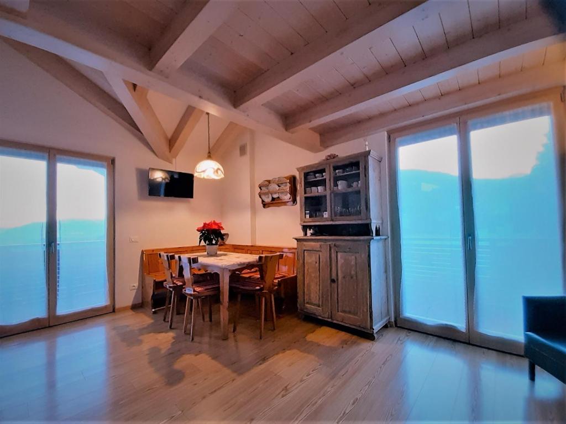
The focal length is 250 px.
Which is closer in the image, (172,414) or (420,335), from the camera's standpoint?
(172,414)

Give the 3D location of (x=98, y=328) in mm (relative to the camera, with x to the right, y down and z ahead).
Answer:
(-2405, 1510, 3195)

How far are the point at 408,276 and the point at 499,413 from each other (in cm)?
148

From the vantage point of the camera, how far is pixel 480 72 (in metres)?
2.25

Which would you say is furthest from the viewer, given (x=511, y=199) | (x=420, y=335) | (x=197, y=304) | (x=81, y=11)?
(x=197, y=304)

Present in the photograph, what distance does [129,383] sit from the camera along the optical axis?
2006 mm

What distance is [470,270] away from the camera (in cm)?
259

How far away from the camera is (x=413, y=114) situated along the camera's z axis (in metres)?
2.85

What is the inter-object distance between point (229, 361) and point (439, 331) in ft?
7.55

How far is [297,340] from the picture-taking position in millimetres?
2744

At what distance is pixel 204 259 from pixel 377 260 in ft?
6.86

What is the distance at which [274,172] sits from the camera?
4.45 meters

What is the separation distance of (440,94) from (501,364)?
266 cm

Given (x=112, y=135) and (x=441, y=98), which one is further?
(x=112, y=135)

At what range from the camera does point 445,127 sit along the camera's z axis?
280cm

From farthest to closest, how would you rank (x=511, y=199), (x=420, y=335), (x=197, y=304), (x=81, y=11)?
(x=197, y=304) → (x=420, y=335) → (x=511, y=199) → (x=81, y=11)

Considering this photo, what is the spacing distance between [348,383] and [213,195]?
4250mm

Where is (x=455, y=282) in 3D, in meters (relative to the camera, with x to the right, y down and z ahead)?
(1.88, 0.76, 2.68)

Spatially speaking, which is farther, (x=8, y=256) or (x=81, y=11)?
(x=8, y=256)

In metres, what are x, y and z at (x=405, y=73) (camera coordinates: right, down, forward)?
(1.07, -1.20, 2.13)

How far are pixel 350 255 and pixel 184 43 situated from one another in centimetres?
252

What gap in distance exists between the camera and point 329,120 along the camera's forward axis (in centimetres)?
281

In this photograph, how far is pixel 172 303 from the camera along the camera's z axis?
3160 mm
